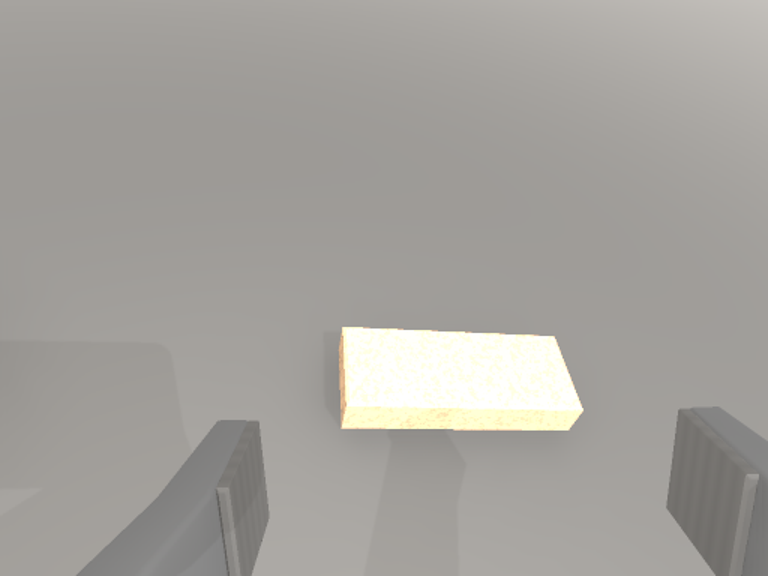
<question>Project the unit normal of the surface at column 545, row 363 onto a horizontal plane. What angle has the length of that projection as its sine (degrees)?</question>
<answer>0 deg</answer>
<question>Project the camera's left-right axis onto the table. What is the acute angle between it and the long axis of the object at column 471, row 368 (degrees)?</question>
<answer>5 deg</answer>
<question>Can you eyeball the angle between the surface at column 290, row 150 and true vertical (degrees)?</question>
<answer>90 deg</answer>
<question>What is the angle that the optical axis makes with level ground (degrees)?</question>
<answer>44 deg</answer>
